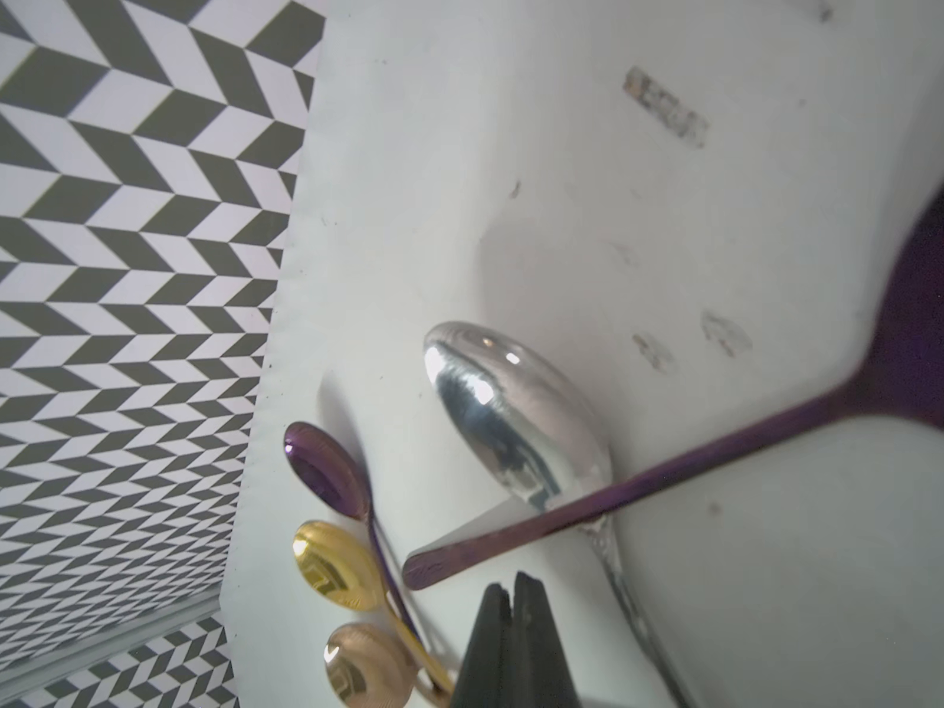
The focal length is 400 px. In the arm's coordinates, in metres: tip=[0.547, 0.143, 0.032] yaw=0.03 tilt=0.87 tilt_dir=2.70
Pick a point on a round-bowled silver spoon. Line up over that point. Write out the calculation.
Round-bowled silver spoon: pixel (528, 423)
Spot straight below the gripper: (535, 573)
Gap right in the picture ≈ 0.010 m
Gap up in the picture ≈ 0.042 m
Picture right, in the arm's axes = (cos(yaw), sin(yaw)) = (cos(0.03), sin(0.03)) = (1.000, 0.030)
Picture up, in the arm's axes = (-sin(yaw), cos(yaw)) = (-0.030, 1.000)
Move = gap right * picture right + gap up * picture up = 0.010 * (1.000, 0.030) + 0.042 * (-0.030, 1.000) = (0.009, 0.042) m
New position = tip + move = (0.547, 0.143) + (0.009, 0.042) = (0.556, 0.185) m
Length of the move = sqrt(0.009^2 + 0.042^2) = 0.043 m
Lined up before the move (within 0.02 m)? 0.043 >= 0.02, so no
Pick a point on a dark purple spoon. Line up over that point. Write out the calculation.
Dark purple spoon: pixel (941, 372)
Spot straight below the gripper: (535, 573)
Gap right in the picture ≈ 0.065 m
Gap up in the picture ≈ 0.055 m
Picture right, in the arm's axes = (cos(yaw), sin(yaw)) = (cos(0.03), sin(0.03)) = (1.000, 0.030)
Picture up, in the arm's axes = (-sin(yaw), cos(yaw)) = (-0.030, 1.000)
Move = gap right * picture right + gap up * picture up = 0.065 * (1.000, 0.030) + 0.055 * (-0.030, 1.000) = (0.063, 0.057) m
New position = tip + move = (0.547, 0.143) + (0.063, 0.057) = (0.610, 0.200) m
Length of the move = sqrt(0.063^2 + 0.057^2) = 0.085 m
Lined up before the move (within 0.02 m)? 0.085 >= 0.02, so no
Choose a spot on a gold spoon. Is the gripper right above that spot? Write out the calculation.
Gold spoon: pixel (336, 561)
Spot straight below the gripper: (535, 573)
Gap right in the picture ≈ -0.093 m
Gap up in the picture ≈ -0.032 m (measured in the arm's xy plane; from this camera angle, the point appears above the landing spot)
Picture right, in the arm's axes = (cos(yaw), sin(yaw)) = (cos(0.03), sin(0.03)) = (1.000, 0.030)
Picture up, in the arm's axes = (-sin(yaw), cos(yaw)) = (-0.030, 1.000)
Move = gap right * picture right + gap up * picture up = -0.093 * (1.000, 0.030) + (-0.032) * (-0.030, 1.000) = (-0.092, -0.035) m
New position = tip + move = (0.547, 0.143) + (-0.092, -0.035) = (0.455, 0.108) m
Length of the move = sqrt((-0.092)^2 + (-0.035)^2) = 0.098 m
Lined up (within 0.02 m)? 0.098 >= 0.02, so no
